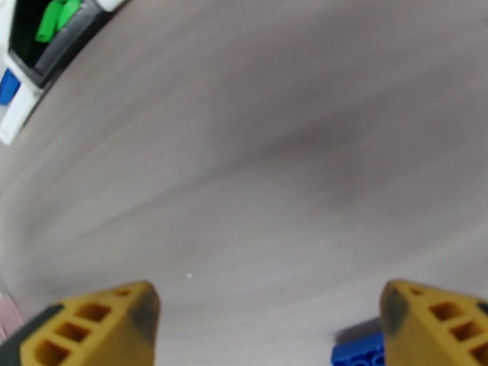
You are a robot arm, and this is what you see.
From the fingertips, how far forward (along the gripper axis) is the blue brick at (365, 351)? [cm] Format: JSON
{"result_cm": 1.3}
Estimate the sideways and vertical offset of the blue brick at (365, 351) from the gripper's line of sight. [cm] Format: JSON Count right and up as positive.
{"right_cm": 5.6, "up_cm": -8.9}
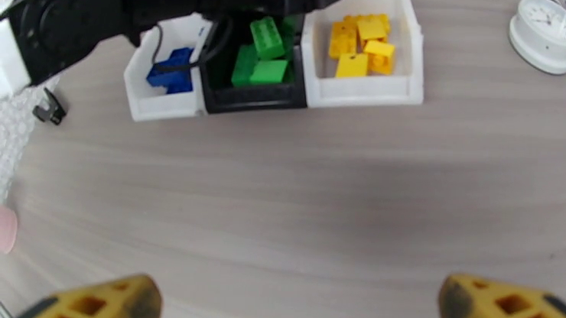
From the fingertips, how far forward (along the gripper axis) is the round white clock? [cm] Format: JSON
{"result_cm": 26.0}
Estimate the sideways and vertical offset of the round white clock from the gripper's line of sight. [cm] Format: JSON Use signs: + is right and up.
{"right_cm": 30.7, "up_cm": 7.0}
